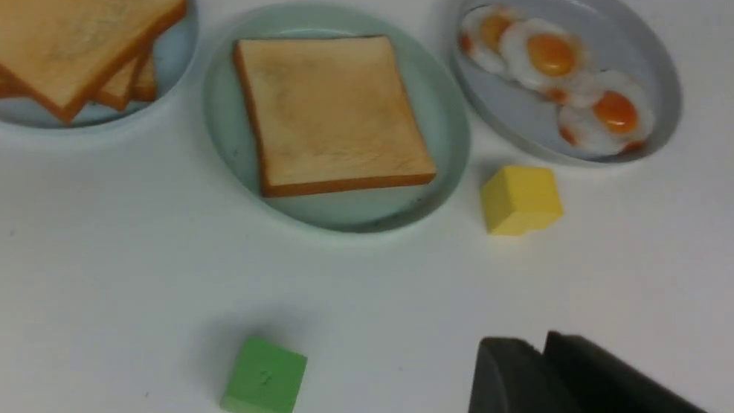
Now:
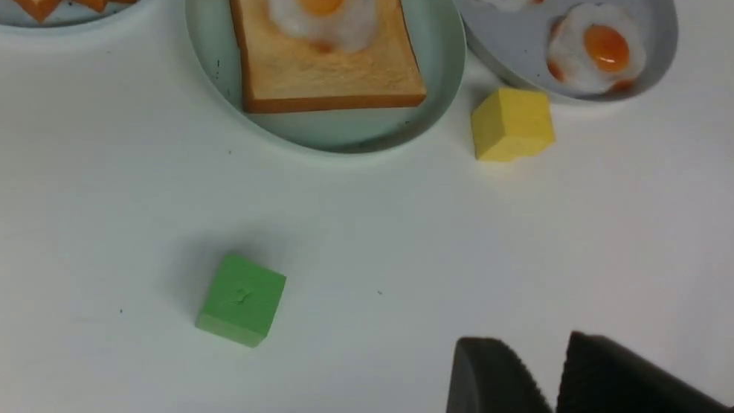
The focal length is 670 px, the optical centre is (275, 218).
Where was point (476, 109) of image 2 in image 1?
[485, 186]
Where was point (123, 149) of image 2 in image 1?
[145, 238]
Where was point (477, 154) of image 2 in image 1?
[489, 228]
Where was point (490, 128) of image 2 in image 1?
[500, 203]
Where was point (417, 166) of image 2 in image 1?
[431, 242]
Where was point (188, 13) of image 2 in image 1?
[205, 106]
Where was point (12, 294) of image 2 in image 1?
[40, 384]
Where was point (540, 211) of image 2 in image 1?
[555, 283]
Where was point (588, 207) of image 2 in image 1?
[604, 276]
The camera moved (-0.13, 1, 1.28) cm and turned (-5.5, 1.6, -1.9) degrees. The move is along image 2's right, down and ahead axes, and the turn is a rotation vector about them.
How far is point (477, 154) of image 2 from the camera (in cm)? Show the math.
Match in image 1: (489, 228)
Lens distortion: small
With the camera's turn undone = (489, 228) rotated by (5.5, -1.6, 1.9) degrees = (470, 171)
Shift in y = 171 - 154 = 17 px
Pixels from centre = 171 - 218 = -47 px
Depth = (focal length × move down - pixels from centre × move ahead) / shift = (670 × 1 - (-47) × 1.28) / 17 = (670 - (-60.16)) / 17 = 730.16 / 17 = 43.0 cm
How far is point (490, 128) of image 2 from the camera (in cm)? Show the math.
Match in image 1: (500, 203)
Lens distortion: small
With the camera's turn undone = (500, 203) rotated by (5.5, -1.6, 1.9) degrees = (482, 146)
Shift in y = 146 - 128 = 18 px
Pixels from centre = 146 - 218 = -72 px
Depth = (focal length × move down - pixels from centre × move ahead) / shift = (670 × 1 - (-72) × 1.28) / 18 = (670 - (-92.16)) / 18 = 762.16 / 18 = 42.3 cm
